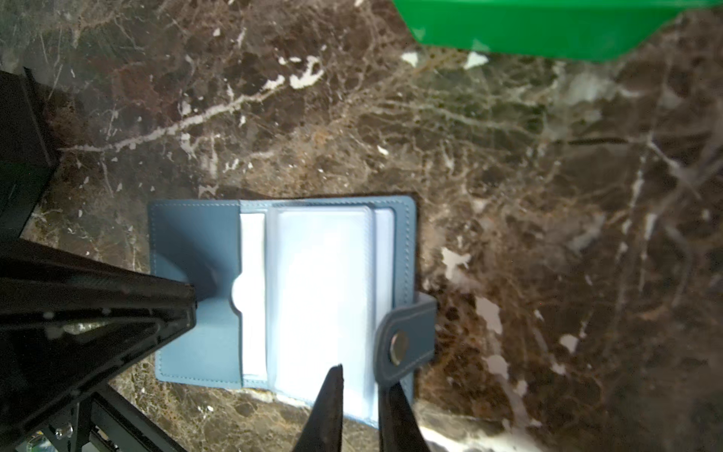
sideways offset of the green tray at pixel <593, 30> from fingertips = Right 70 mm
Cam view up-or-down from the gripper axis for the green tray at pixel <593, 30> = Up
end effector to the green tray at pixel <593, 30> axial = 29 mm
